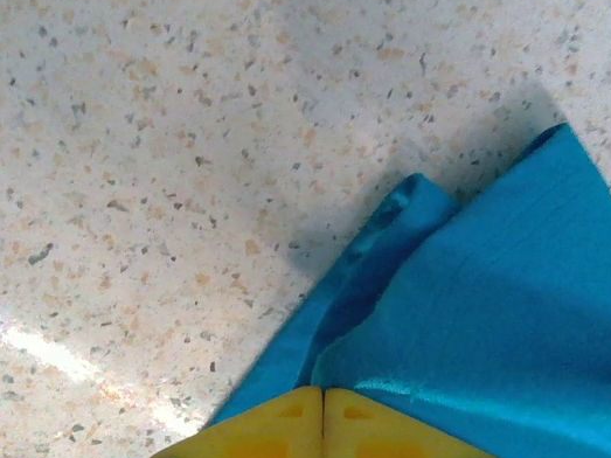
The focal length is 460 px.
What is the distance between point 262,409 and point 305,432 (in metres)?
0.011

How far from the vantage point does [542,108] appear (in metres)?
0.146

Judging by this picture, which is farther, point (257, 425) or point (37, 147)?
point (37, 147)

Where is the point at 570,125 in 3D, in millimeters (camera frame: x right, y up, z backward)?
(88, 34, -149)

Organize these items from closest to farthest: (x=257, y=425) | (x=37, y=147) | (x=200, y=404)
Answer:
(x=257, y=425)
(x=37, y=147)
(x=200, y=404)

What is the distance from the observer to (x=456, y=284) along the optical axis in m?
0.135

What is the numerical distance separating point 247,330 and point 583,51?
0.139 m

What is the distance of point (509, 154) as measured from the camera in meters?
0.147

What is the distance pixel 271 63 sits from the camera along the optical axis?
12.8 centimetres

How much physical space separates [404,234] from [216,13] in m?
0.080

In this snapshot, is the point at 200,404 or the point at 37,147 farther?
the point at 200,404

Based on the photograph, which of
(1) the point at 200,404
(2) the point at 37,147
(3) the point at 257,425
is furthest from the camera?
(1) the point at 200,404

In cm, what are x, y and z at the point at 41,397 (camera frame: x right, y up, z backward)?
(-7.8, -5.0, -13.3)

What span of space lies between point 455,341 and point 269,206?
0.228ft

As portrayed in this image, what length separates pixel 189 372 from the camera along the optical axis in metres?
0.140

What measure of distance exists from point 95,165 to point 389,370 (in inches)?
3.82

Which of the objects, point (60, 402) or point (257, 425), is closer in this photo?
point (257, 425)

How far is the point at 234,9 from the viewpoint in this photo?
0.124 metres

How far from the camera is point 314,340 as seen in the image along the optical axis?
13.8 centimetres

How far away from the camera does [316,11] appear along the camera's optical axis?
0.128 m

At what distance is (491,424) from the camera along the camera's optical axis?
141 millimetres

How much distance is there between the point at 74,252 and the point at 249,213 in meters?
0.050

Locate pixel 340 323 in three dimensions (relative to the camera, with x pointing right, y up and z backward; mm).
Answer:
(11, -29, -136)
